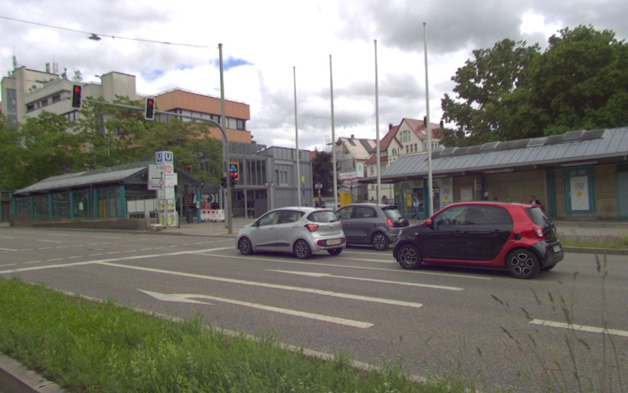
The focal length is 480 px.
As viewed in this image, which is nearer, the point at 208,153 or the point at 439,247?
the point at 439,247

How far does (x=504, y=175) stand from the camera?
28.4 metres

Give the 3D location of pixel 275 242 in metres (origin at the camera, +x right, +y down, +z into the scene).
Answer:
(-1.17, 1.32, 14.25)

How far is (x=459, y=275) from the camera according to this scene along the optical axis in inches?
403

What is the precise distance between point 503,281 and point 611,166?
19291 mm

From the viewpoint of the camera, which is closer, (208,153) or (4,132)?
(208,153)

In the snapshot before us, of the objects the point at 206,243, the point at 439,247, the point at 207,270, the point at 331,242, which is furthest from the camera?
the point at 206,243

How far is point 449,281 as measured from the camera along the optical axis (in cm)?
918

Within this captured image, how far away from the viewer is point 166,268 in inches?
474

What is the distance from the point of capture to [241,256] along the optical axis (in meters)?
15.0

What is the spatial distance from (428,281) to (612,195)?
19.9 meters

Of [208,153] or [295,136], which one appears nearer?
[295,136]

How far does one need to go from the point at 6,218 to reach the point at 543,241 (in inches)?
2337

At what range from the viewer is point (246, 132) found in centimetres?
6993

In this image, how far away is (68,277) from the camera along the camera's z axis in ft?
35.4

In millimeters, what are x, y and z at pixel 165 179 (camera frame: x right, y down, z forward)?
(-9418, -1059, 30310)

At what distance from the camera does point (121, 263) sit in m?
13.6

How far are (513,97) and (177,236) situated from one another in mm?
37999

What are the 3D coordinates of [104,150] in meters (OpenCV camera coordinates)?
(-22.15, -4.75, 50.20)

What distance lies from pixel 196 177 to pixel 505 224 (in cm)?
3800

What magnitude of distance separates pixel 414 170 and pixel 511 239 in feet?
80.2

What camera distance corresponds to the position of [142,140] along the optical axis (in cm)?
5287

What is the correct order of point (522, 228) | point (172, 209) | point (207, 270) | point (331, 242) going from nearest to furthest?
point (522, 228) → point (207, 270) → point (331, 242) → point (172, 209)
